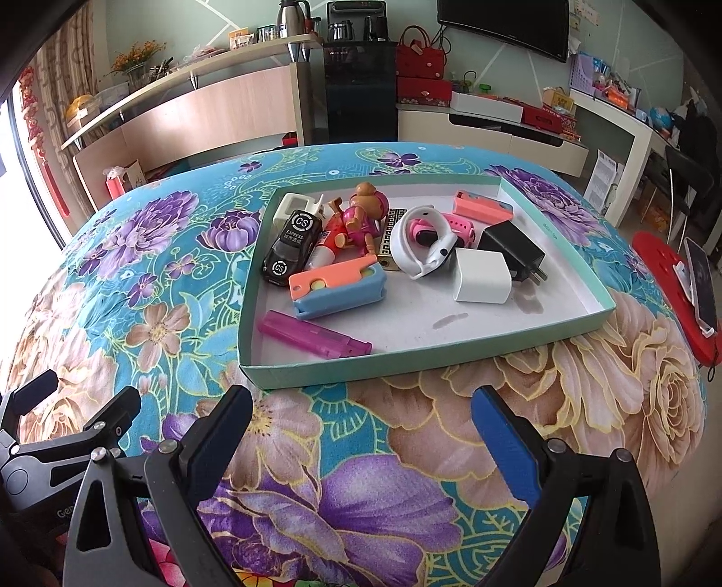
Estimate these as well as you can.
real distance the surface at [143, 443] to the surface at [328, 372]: 15.2cm
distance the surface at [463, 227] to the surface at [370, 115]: 116.9cm
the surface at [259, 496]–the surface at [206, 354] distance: 11.2cm
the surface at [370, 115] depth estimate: 107.5cm
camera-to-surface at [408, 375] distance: 17.4cm
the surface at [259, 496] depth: 12.5cm
